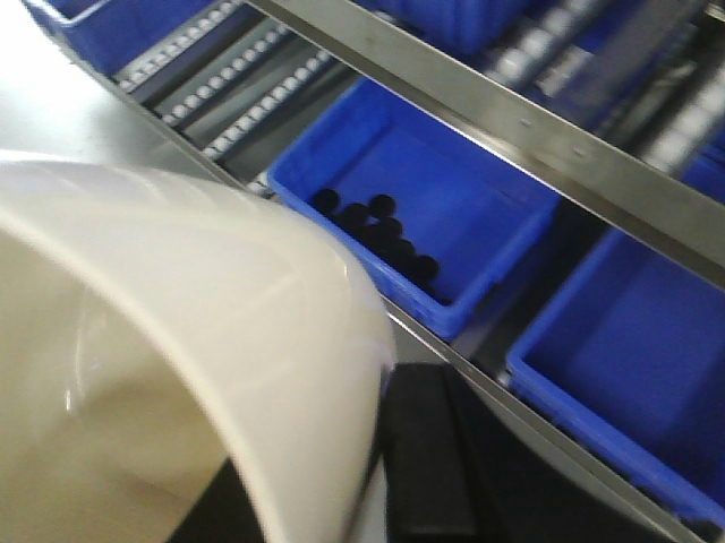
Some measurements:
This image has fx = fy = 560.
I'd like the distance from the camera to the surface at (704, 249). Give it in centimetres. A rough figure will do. The depth is 45 cm.
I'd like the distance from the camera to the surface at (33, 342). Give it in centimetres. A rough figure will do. The depth is 17 cm.
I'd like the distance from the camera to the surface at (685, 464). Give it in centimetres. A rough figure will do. The depth is 86 cm.
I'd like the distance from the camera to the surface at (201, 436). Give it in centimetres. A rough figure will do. The depth is 18 cm.
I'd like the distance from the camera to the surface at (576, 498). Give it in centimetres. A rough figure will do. The depth is 7 cm.
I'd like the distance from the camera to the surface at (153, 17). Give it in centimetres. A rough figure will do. The depth is 122 cm.
